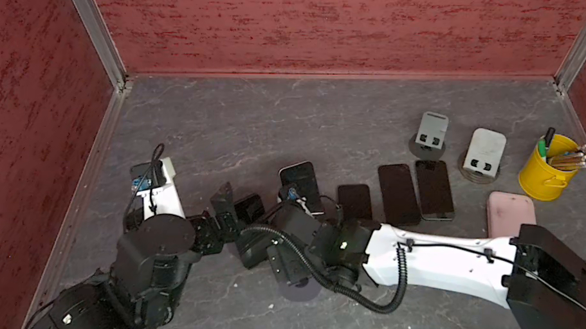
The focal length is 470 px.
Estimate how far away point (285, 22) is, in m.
1.122
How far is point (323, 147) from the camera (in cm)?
109.8
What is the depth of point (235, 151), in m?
1.086
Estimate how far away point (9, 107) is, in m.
0.836
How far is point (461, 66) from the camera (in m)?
1.240
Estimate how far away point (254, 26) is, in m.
1.132
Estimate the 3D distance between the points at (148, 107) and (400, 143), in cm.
63.0
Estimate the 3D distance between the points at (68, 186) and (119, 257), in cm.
67.5
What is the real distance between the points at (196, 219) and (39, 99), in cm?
56.0
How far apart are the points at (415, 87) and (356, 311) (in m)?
0.595
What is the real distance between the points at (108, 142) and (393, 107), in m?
0.703
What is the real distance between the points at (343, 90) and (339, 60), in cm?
8.3
